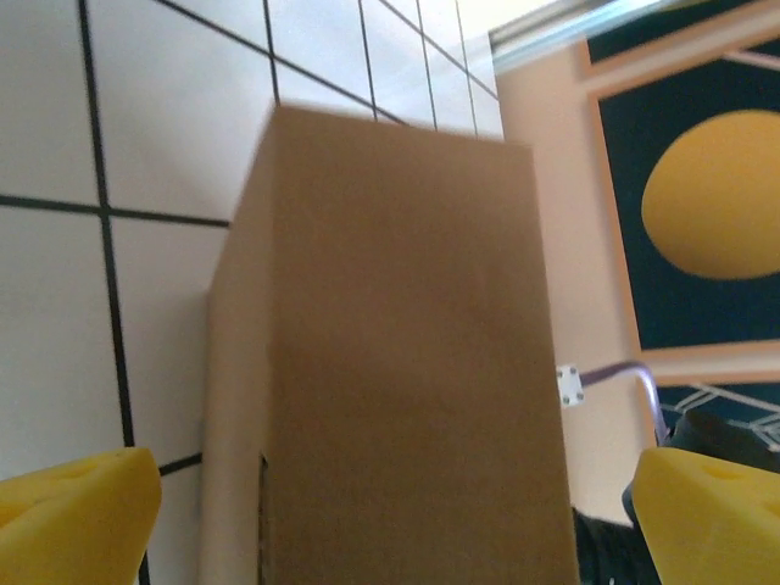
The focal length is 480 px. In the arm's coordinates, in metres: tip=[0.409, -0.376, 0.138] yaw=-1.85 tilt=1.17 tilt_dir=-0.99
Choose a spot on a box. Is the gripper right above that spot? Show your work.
Box: at (383, 365)
Spot straight below the gripper: (74, 459)
Error right in the picture ≈ -0.019 m (measured in the arm's xy plane; from this camera angle, the point appears right of the landing spot)
Error up in the picture ≈ 0.018 m
Picture right, in the arm's axes = (cos(yaw), sin(yaw)) = (cos(-1.85), sin(-1.85)) = (-0.276, -0.961)
Picture up, in the arm's axes = (-sin(yaw), cos(yaw)) = (0.961, -0.276)
Move = error right * picture right + error up * picture up = -0.019 * (-0.276, -0.961) + 0.018 * (0.961, -0.276) = (0.023, 0.013) m
Goal = tip + move = (0.409, -0.376) + (0.023, 0.013) = (0.432, -0.363) m
Distance to move = sqrt(0.023^2 + 0.013^2) = 0.026 m
Lined up (within 0.02 m)? 0.026 >= 0.02, so no
